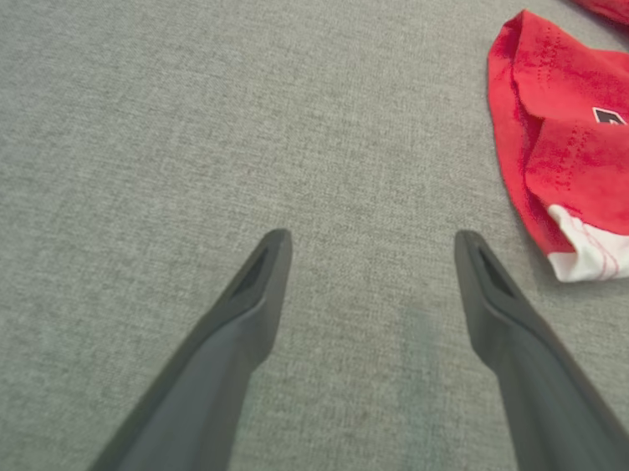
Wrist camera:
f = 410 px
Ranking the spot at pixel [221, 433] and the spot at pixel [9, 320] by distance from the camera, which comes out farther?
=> The spot at pixel [9, 320] is further away.
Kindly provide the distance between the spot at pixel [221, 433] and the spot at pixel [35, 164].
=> Close to 10.8 cm.
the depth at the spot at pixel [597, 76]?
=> Close to 17.3 cm.
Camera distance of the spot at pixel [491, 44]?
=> Depth: 20.2 cm.
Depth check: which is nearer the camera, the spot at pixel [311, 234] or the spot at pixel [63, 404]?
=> The spot at pixel [63, 404] is the nearer one.
